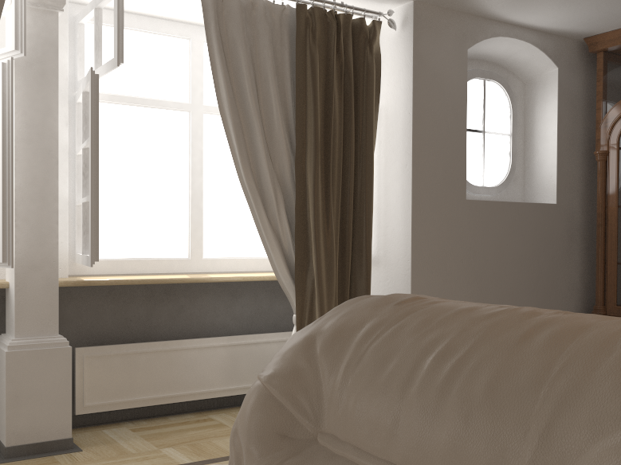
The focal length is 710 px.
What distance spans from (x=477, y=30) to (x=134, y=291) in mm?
2459

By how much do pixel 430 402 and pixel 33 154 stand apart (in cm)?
273

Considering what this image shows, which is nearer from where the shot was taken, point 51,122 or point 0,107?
point 0,107

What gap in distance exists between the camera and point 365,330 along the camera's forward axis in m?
1.26

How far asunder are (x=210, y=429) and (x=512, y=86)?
9.43 feet

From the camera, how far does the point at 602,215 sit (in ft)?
14.8

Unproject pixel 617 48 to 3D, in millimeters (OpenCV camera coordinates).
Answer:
(1881, -1131, 4479)

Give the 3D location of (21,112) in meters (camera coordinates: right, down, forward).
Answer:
(-1.33, -0.55, 3.22)

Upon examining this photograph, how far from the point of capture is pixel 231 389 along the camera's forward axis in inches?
162

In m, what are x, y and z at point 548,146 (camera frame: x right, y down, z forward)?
(1.51, -0.54, 4.60)

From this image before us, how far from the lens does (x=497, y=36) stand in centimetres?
424

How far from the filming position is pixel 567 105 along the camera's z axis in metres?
4.61

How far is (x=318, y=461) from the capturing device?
1153 millimetres

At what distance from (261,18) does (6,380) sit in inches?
83.0

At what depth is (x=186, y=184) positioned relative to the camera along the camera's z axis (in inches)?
167

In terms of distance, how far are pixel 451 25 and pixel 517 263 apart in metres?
1.46

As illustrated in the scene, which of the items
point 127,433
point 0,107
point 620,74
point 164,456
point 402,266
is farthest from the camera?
point 620,74

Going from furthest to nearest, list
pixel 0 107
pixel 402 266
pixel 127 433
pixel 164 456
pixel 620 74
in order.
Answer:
pixel 620 74 > pixel 402 266 > pixel 127 433 > pixel 164 456 > pixel 0 107

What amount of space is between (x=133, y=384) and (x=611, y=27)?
3.50 m

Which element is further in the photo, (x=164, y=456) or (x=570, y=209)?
(x=570, y=209)

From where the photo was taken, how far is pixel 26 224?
3223 mm

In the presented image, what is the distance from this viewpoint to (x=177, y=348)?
12.8 feet

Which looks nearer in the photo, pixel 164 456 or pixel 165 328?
pixel 164 456
